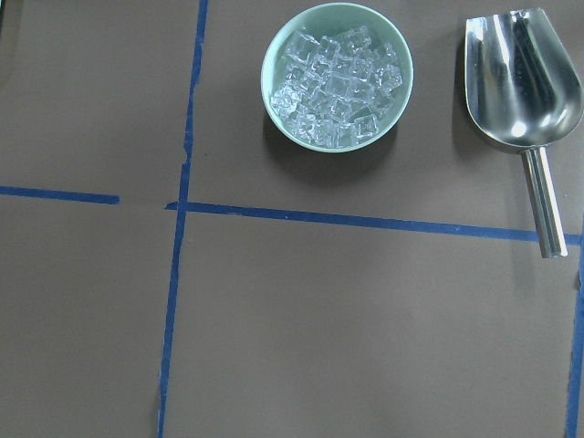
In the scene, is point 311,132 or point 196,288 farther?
point 196,288

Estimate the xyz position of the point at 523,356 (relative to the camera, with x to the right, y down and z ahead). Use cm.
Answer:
(22.0, 13.3, 40.2)

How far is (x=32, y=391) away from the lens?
467 mm

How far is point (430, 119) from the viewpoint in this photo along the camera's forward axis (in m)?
0.421

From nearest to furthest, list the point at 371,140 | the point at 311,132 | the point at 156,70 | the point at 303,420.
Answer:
the point at 371,140 → the point at 311,132 → the point at 303,420 → the point at 156,70

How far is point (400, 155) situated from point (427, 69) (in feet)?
0.296

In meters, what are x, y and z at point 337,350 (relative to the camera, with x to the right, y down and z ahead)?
(0.044, 0.134, 0.425)

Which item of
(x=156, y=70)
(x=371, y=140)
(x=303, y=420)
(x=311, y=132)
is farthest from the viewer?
(x=156, y=70)

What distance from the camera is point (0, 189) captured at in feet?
1.574

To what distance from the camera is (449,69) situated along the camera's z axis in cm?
42.0

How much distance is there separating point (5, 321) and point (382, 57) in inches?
19.39

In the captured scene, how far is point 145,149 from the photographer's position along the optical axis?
18.05 inches

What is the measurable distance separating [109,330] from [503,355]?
404 millimetres

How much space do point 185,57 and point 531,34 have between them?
0.344m

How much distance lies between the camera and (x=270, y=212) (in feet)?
1.439

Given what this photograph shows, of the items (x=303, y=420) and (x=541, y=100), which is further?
(x=303, y=420)

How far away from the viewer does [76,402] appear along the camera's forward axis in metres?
0.460

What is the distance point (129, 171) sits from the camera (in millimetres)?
460

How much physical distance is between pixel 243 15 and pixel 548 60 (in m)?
0.302

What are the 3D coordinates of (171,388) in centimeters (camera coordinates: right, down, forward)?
(-12.9, 18.1, 44.6)

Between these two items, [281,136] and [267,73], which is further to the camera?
[281,136]

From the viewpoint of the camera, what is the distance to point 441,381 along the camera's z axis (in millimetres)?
411

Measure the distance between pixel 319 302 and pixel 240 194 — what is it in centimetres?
13.9
